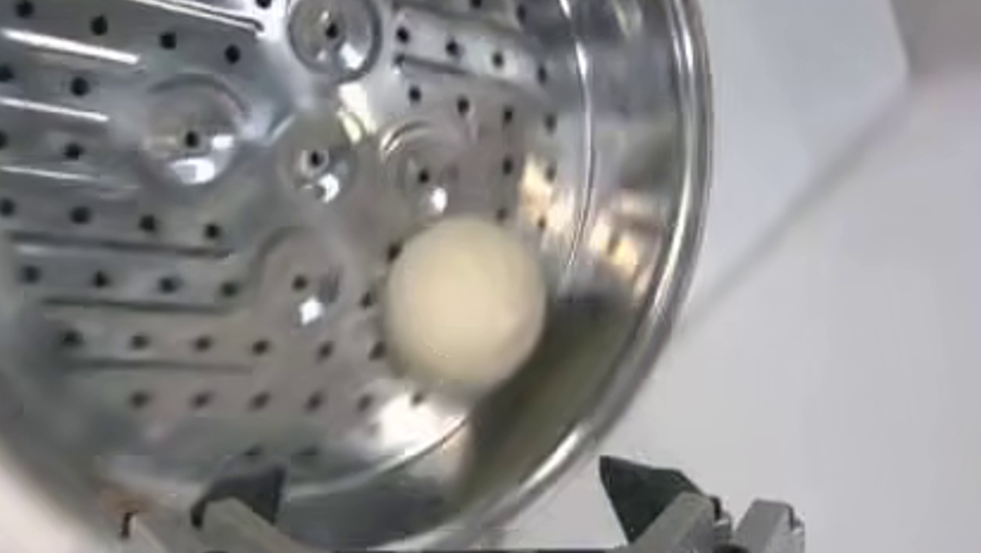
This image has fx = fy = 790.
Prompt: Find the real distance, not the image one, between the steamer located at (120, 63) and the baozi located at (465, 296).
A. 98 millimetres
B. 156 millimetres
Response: B

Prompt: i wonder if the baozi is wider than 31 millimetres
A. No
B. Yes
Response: B

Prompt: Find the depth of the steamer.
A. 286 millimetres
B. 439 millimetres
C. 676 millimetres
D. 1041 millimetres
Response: A

